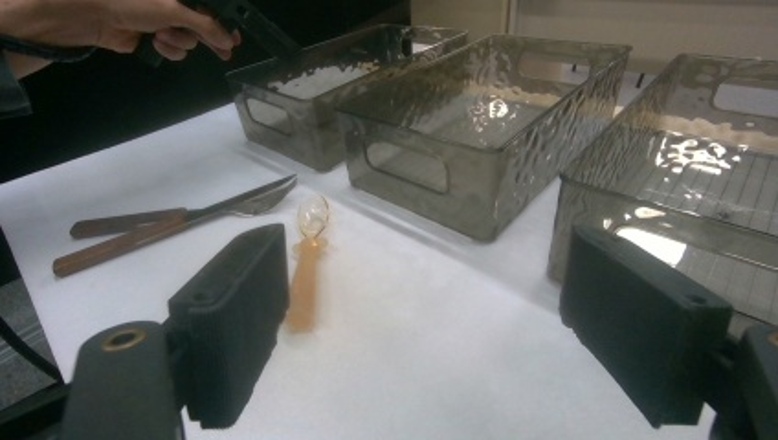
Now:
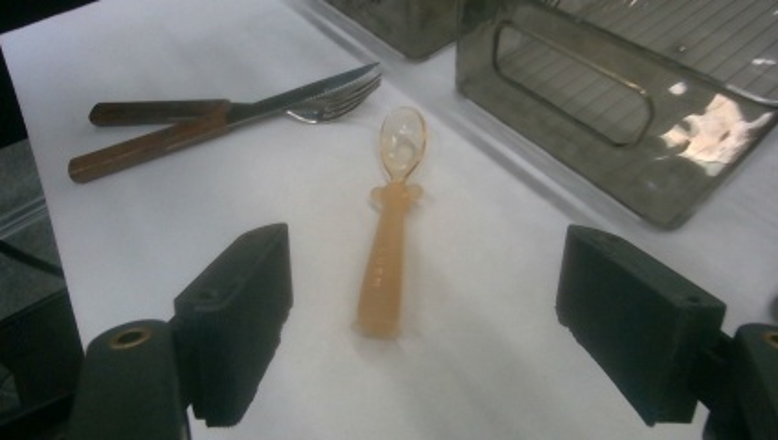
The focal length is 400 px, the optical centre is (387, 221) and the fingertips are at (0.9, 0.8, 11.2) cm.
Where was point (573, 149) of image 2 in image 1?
[425, 205]
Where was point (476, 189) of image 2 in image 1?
[365, 238]
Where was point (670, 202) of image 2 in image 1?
[480, 223]
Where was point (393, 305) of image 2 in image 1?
[309, 311]
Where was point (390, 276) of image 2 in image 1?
[306, 294]
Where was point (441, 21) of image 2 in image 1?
[336, 146]
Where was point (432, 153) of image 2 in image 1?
[335, 222]
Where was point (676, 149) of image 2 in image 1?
[466, 188]
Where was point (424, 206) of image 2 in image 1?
[330, 253]
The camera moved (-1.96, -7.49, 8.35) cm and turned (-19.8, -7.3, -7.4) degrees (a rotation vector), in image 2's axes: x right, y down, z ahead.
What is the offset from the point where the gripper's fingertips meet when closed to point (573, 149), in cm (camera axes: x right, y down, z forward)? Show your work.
Same point in image 1: (425, 205)
Lens distortion: small
Corrected for the turn = (425, 205) rotated by (19.8, 7.3, 7.4) degrees = (494, 66)
Shift in y = 66 - 149 = -83 px
Pixels from centre = 66 - 221 = -155 px
Depth = (focal length × move down - pixels from centre × move ahead) / shift = (400 × (-7.49) - (-155) × 8.35) / (-83) = (-2996 - (-1294.25)) / (-83) = -1701.75 / (-83) = 20.5 cm
Right of the camera ≈ 9.7 cm
Down from the camera ≈ -3.8 cm
From the fingertips = (right, down, depth) - fingertips = (9.7, -3.8, 20.5) - (0.9, 0.8, 11.2) = (8.8, -4.6, 9.3) cm
Between the fingers? no
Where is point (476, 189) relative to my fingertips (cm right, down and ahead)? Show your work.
Same point in image 1: (365, 238)
Lens distortion: small
Corrected for the turn = (365, 238) rotated by (19.8, 7.3, 7.4) degrees = (424, 96)
Shift in y = 96 - 189 = -93 px
Pixels from centre = 96 - 221 = -125 px
Depth = (focal length × move down - pixels from centre × move ahead) / shift = (400 × (-7.49) - (-125) × 8.35) / (-93) = (-2996 - (-1043.75)) / (-93) = -1952.25 / (-93) = 21.0 cm
Right of the camera = (x - centre x) × depth / focal length = (476 - 387) × 21.0 / 400 = 4.7 cm
Down from the camera = (y - centre y) × depth / focal length = (189 - 221) × 21.0 / 400 = -1.7 cm
From the fingertips = (right, down, depth) - fingertips = (4.7, -1.7, 21.0) - (0.9, 0.8, 11.2) = (3.8, -2.5, 9.8) cm
Between the fingers? no
